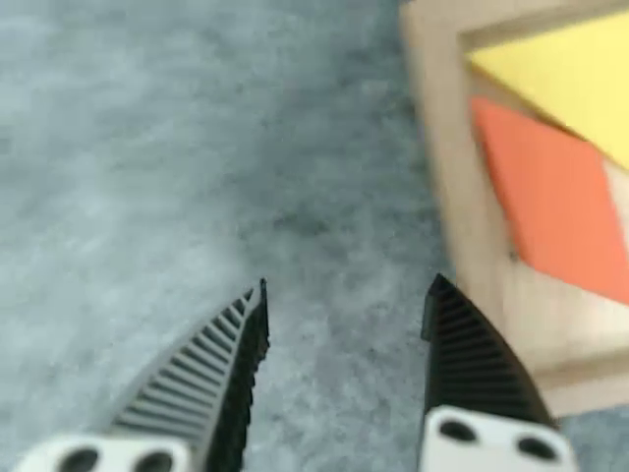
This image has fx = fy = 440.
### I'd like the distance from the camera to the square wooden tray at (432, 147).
It's 4.5 in away.

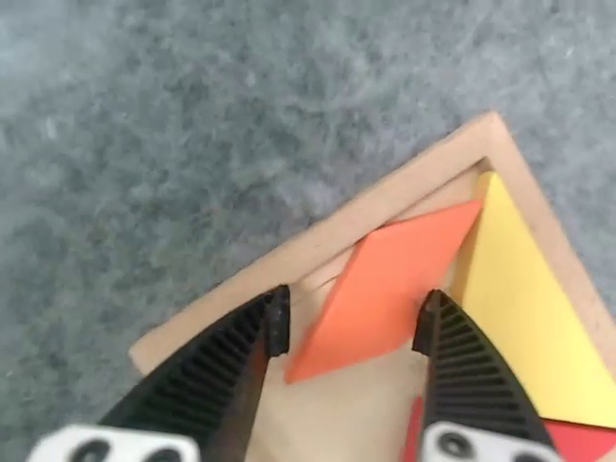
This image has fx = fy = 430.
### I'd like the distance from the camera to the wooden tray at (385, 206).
It's 4.9 in away.

